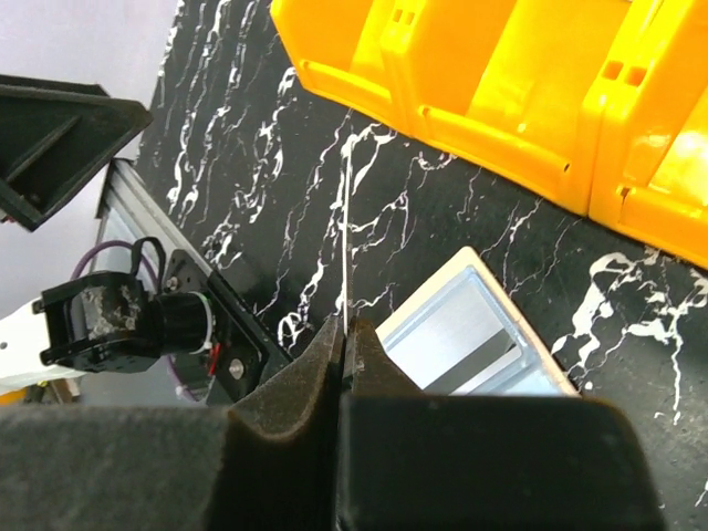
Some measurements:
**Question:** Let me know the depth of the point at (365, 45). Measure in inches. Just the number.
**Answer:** 14.6

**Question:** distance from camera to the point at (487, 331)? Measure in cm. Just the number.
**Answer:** 29.0

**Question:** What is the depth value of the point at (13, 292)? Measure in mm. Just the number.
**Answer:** 687

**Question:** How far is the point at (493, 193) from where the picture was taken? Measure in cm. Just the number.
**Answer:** 30.0

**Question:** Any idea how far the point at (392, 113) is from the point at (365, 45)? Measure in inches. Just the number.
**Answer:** 3.9

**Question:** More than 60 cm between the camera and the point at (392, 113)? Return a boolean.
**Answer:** false

